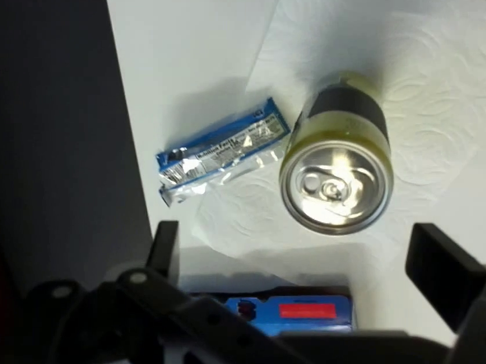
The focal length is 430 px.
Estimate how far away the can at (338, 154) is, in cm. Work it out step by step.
Real size ≈ 5.2 cm
Opposite edges: (282, 162), (389, 148)
Apparent size = √((389 − 282)² + (162 − 148)²) = 108 px
Distance = focal length × real size ÷ apparent size = 430 × 5.2 ÷ 108 = 20.7 cm
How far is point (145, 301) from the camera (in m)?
0.10
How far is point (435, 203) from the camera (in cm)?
34.9
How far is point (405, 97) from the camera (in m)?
0.32
